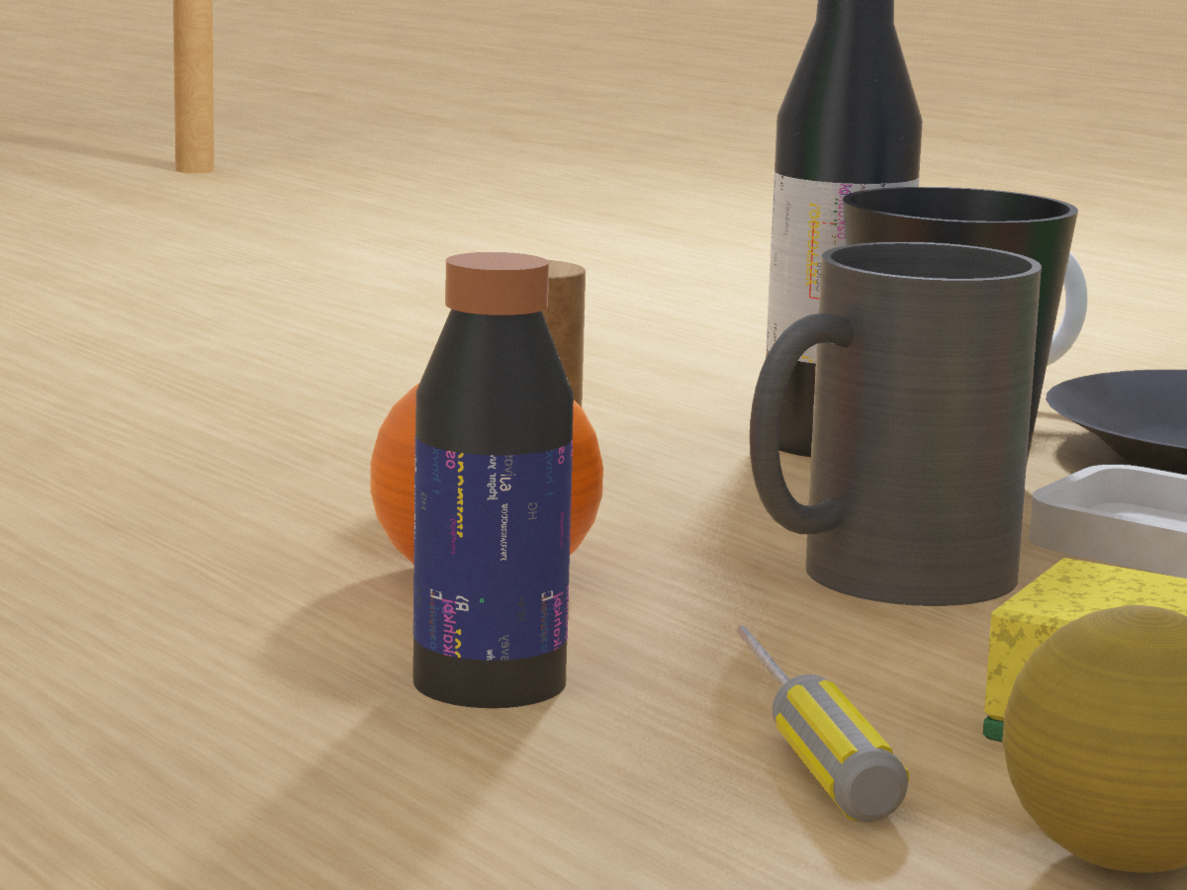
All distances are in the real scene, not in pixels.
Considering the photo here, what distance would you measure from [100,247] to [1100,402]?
2.132 feet

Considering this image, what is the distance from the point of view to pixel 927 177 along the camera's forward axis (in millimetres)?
1843

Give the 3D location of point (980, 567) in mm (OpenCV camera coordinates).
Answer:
(131, 41, 823)

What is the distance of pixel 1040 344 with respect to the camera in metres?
0.94

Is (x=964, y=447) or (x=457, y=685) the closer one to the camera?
(x=457, y=685)

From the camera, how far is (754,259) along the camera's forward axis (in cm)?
147.2

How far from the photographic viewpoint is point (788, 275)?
100.2 cm

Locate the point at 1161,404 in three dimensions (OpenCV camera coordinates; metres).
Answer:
(0.252, -0.018, 1.079)

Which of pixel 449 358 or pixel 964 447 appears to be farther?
pixel 964 447

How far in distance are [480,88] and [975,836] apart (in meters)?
1.80

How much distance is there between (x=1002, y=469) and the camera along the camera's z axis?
2.688ft

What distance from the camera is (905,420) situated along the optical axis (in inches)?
31.77

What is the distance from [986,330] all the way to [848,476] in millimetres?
68

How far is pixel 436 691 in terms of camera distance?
720 millimetres

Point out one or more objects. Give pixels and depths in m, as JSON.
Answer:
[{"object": "mug", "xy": [909, 421], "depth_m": 0.807}, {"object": "screwdriver", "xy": [835, 742], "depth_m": 0.644}]

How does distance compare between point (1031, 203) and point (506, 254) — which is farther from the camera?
point (1031, 203)

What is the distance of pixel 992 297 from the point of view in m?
0.80

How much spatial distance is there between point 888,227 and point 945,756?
11.22 inches
